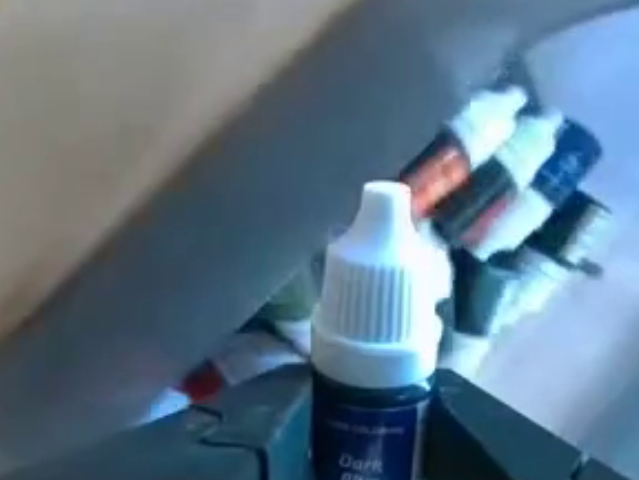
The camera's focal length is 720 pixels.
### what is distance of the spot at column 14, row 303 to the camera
16.2 centimetres

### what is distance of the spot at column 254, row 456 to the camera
6.7 centimetres

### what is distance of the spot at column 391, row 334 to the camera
8.9 centimetres

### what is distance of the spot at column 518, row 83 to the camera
21.5 centimetres

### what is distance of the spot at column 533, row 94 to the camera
22.4 centimetres

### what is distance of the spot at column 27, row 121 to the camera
14.7 centimetres

